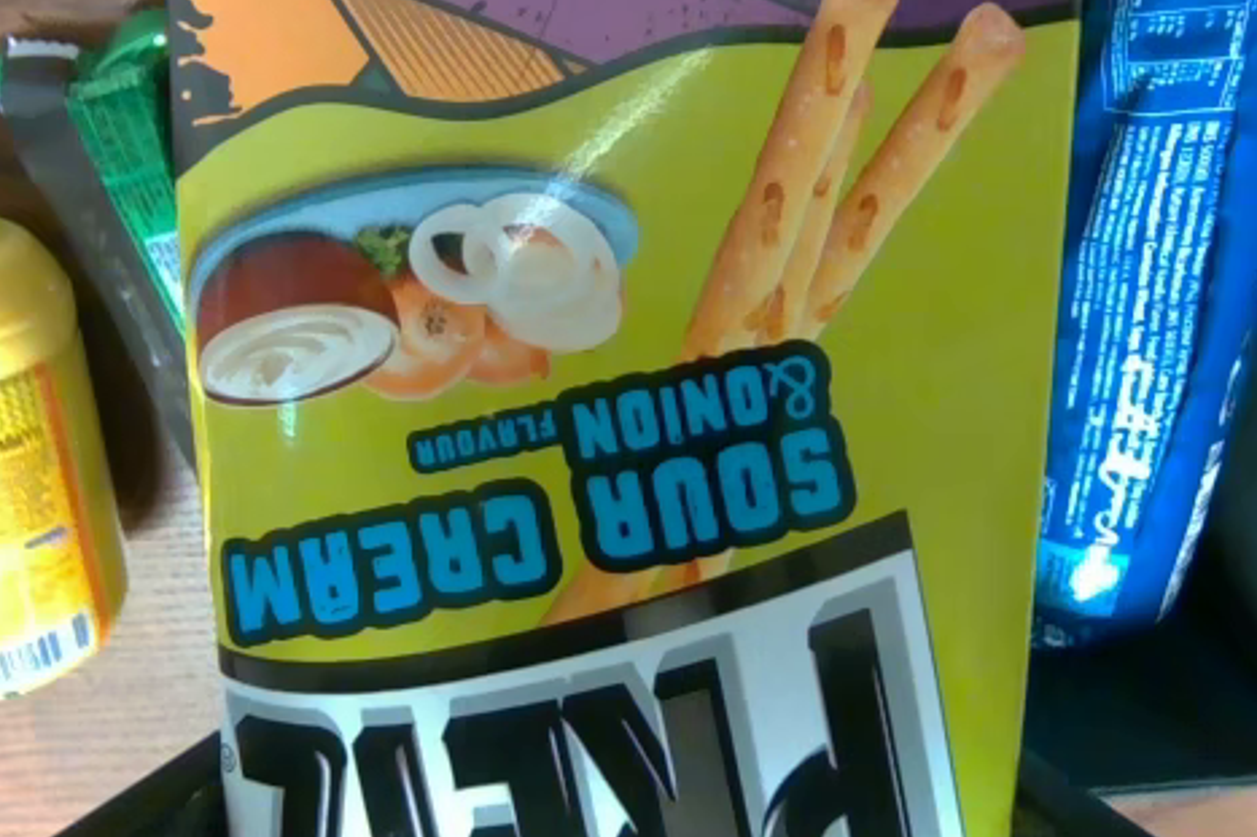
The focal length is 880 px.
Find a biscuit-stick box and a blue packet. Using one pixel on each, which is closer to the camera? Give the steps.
Biscuit-stick box: at (623, 213), depth ≈ 7.1 cm
Blue packet: at (1215, 39), depth ≈ 14.5 cm
Depths: 7.1 < 14.5
Closer: biscuit-stick box
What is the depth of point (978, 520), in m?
0.072
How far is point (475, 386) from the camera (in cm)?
7.2
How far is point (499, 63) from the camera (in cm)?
7.0
